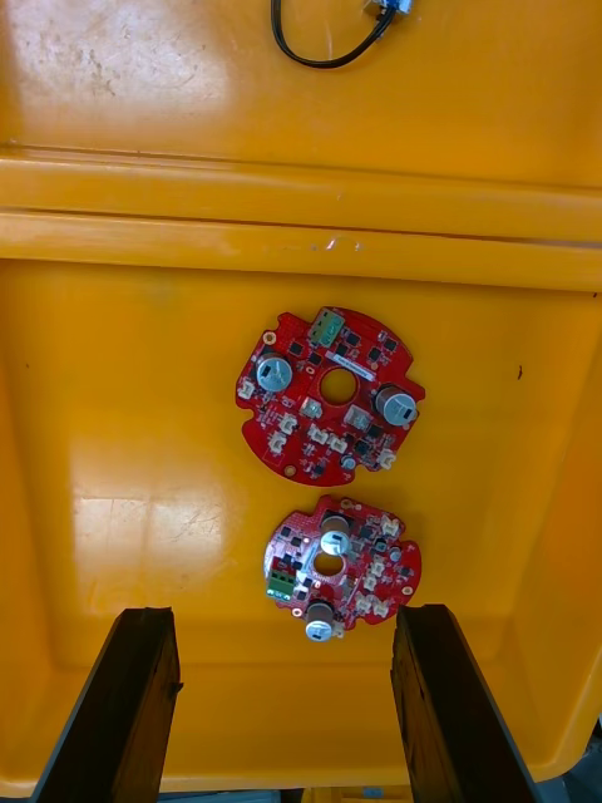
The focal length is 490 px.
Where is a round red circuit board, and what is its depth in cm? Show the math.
Position in the image: (291, 422)
Opposite edges: (286, 475), (369, 318)
Size in the image = √((369 - 286)² + (475 - 318)²) = 178 px
True size ≈ 9.0 cm
Depth = focal length · true size / size in the image = 490 · 9.0 / 178 = 24.8 cm
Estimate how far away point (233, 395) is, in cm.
25.2
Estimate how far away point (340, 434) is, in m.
0.251
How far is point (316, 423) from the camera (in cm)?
24.8
